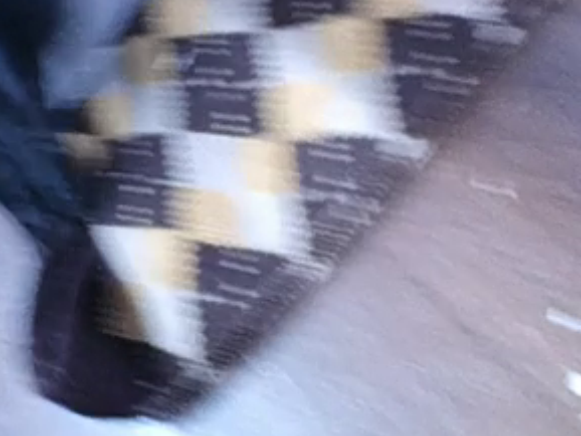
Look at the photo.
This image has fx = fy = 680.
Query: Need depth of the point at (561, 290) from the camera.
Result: 11.2 cm
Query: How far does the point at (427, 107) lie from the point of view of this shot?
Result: 13.1 cm
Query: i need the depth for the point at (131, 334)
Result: 13.9 cm
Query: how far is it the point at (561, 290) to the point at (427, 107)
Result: 4.4 cm
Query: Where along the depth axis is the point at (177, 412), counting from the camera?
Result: 13.2 cm
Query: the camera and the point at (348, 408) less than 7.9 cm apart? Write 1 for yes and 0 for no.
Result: 0
